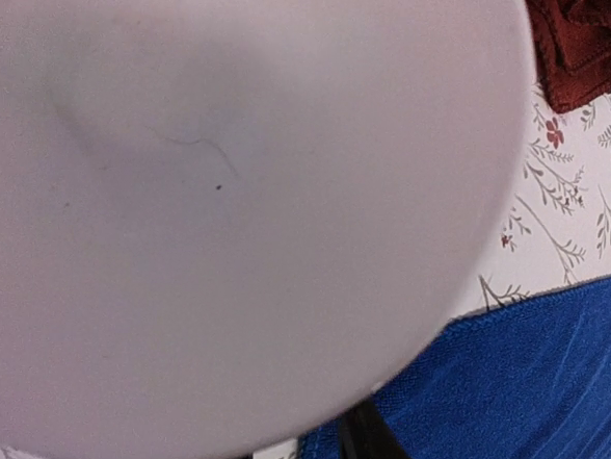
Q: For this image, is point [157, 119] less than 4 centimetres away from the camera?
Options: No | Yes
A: No
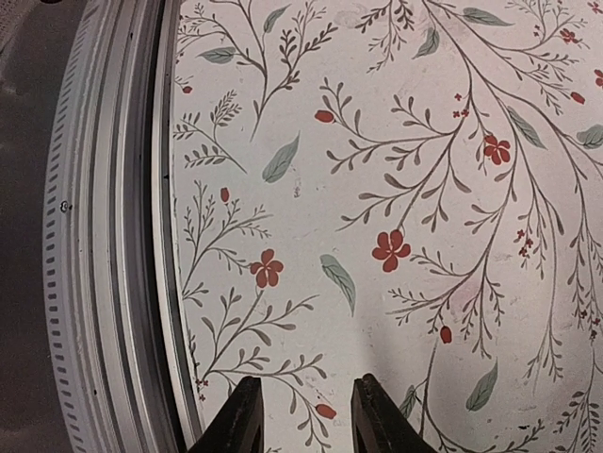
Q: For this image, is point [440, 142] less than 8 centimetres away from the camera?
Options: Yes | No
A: No
